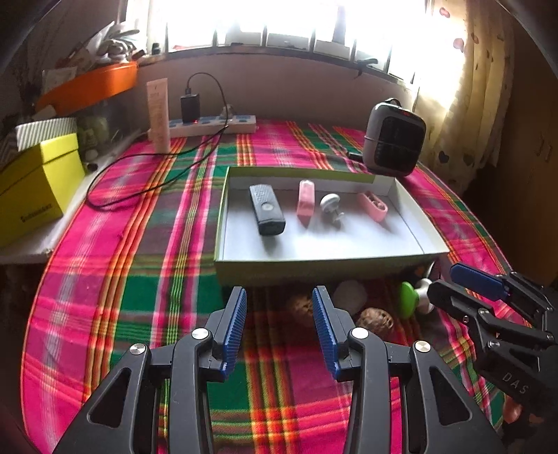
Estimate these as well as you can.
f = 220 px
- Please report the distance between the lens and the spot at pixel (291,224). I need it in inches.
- ~9.2 in
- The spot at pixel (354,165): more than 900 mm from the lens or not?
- No
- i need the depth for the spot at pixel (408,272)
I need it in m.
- ~0.187 m
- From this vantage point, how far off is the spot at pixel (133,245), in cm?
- ~19.2 cm
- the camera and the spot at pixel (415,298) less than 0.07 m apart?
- No
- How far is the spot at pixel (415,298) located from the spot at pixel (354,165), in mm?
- ~286 mm
